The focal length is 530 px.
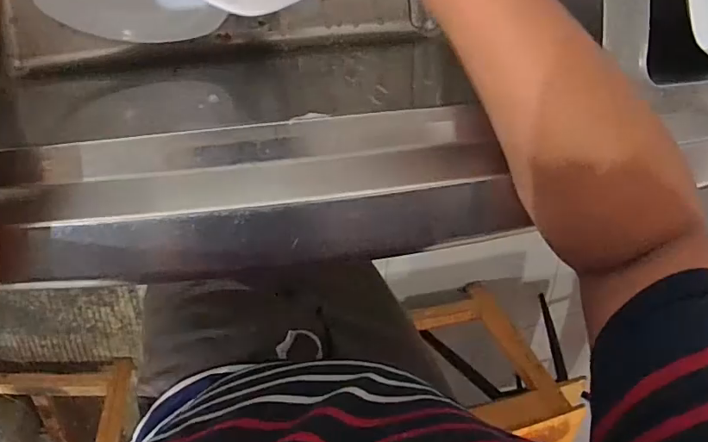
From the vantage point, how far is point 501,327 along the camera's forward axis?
55.59 inches

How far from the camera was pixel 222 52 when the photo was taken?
1.693 feet

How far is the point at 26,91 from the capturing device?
0.47m

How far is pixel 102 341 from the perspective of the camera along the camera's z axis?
141.3 cm

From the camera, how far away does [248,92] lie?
1.757 feet

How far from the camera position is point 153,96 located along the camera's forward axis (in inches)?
19.93

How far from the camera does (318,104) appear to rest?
566 millimetres

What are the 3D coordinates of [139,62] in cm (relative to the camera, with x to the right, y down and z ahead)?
(-21.7, -16.0, 49.3)

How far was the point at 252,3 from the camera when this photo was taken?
232 millimetres

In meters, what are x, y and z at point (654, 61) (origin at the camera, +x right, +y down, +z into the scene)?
(0.239, -0.108, 0.351)

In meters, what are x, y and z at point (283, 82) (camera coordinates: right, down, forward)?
(-0.073, -0.147, 0.545)

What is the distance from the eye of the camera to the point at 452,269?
1453mm
